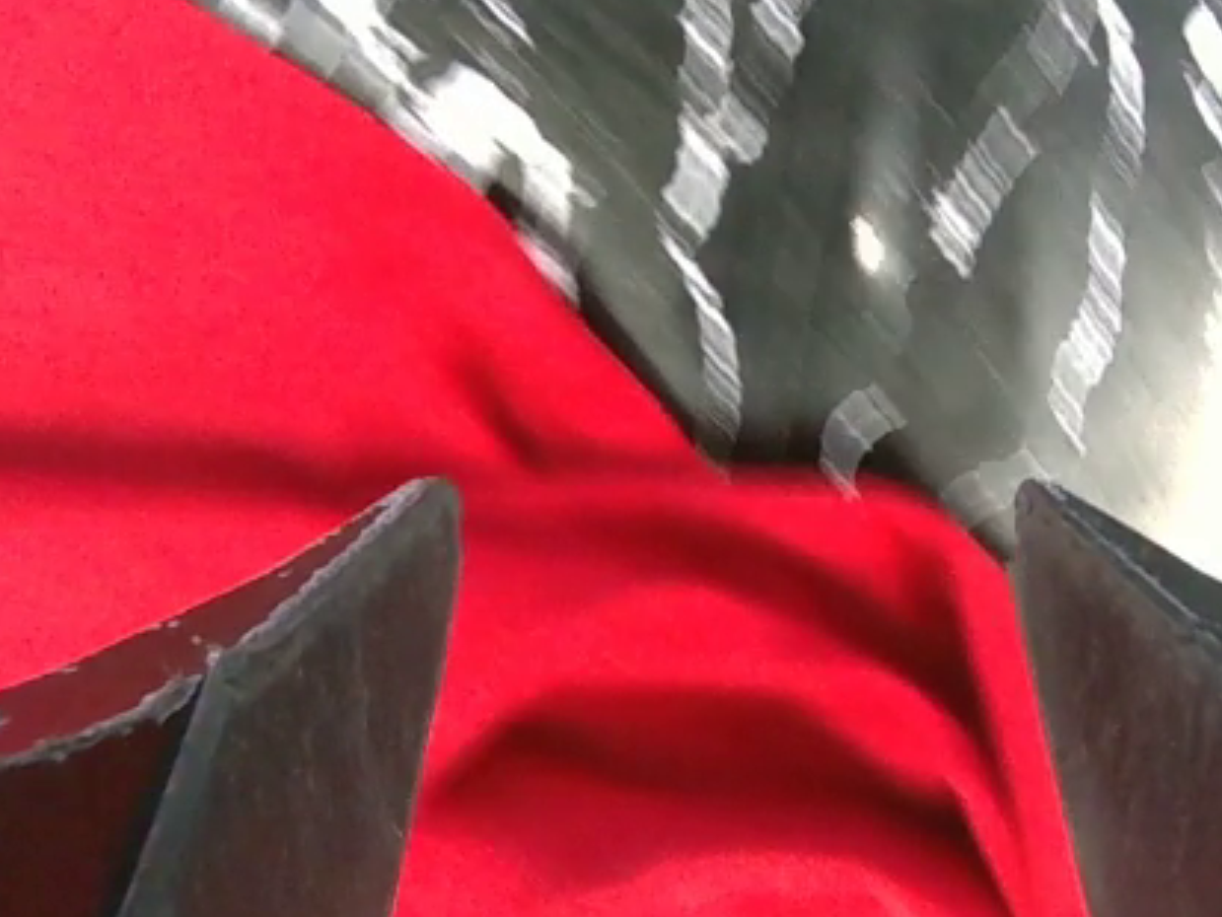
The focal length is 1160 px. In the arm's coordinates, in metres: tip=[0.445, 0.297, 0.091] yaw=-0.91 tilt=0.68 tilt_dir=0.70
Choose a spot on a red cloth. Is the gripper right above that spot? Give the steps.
Red cloth: pixel (134, 312)
Where the gripper would land: (747, 378)
Gap right in the picture ≈ -0.117 m
Gap up in the picture ≈ 0.014 m
Picture right, in the arm's axes = (cos(yaw), sin(yaw)) = (cos(-0.91), sin(-0.91)) = (0.614, -0.790)
Picture up, in the arm's axes = (-sin(yaw), cos(yaw)) = (0.790, 0.614)
Move = gap right × picture right + gap up × picture up = -0.117 × (0.614, -0.790) + 0.014 × (0.790, 0.614) = (-0.061, 0.101) m
Goal = tip + move = (0.445, 0.297) + (-0.061, 0.101) = (0.384, 0.398) m
Length of the move = √((-0.061)² + 0.101²) = 0.118 m
Lined up (within 0.02 m)? 0.118 ≥ 0.02, so no
